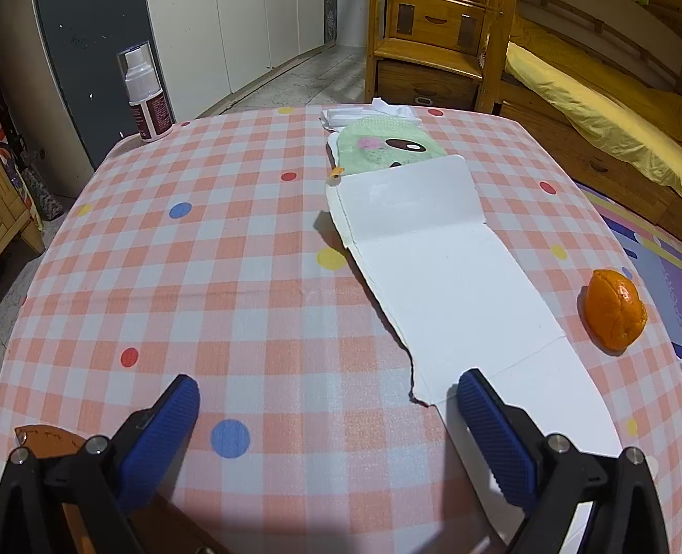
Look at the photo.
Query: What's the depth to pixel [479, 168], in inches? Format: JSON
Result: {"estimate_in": 8.3}
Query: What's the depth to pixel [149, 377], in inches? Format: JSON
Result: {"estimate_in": 4.4}
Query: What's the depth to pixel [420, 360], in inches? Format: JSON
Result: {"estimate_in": 4.7}
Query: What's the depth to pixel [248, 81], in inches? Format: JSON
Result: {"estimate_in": 50.9}
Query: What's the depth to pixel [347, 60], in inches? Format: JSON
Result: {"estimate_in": 69.3}
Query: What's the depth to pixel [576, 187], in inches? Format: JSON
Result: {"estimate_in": 8.6}
